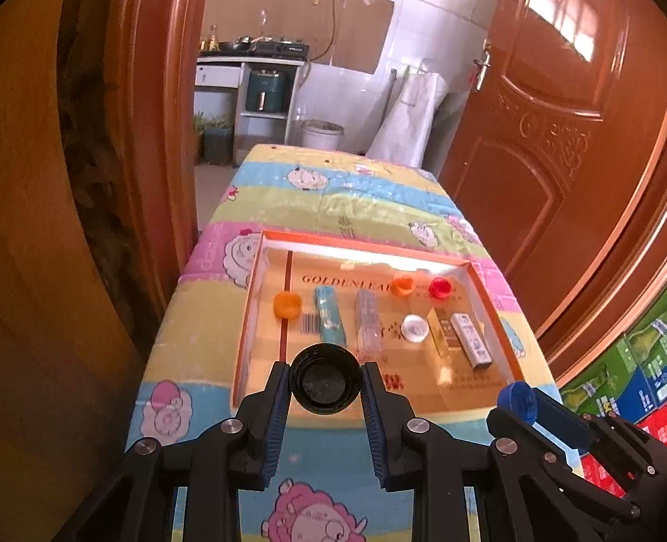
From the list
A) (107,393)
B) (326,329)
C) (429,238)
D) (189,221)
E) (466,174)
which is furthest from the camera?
(466,174)

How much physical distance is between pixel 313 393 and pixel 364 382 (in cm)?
2.5

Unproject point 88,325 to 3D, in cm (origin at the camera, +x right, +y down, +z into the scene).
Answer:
(-18.5, 3.6, 16.0)

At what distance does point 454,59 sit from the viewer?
5.553ft

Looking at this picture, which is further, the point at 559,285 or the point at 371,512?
the point at 559,285

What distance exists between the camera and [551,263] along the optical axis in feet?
2.03

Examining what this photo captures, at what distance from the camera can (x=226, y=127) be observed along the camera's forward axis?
1.62m

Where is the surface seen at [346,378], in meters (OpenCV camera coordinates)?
(0.006, 0.045, 0.117)

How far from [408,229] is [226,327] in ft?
1.14

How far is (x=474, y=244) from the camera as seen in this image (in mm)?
516

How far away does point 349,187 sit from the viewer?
0.57 meters

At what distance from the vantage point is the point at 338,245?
1.223 ft

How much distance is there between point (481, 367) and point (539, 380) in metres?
0.12

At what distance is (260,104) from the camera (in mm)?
1570

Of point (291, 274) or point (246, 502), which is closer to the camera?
point (246, 502)

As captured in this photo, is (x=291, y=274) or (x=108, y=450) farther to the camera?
(x=291, y=274)

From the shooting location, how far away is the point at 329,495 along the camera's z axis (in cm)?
17.6

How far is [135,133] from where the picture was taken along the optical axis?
18.2 cm

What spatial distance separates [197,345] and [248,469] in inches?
8.63

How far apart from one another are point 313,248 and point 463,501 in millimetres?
341

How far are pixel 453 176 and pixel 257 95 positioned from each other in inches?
49.40

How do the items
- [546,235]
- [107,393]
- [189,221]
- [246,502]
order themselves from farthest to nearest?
[546,235] → [189,221] → [107,393] → [246,502]

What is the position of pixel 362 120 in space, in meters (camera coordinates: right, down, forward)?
(0.223, -1.144, 1.996)
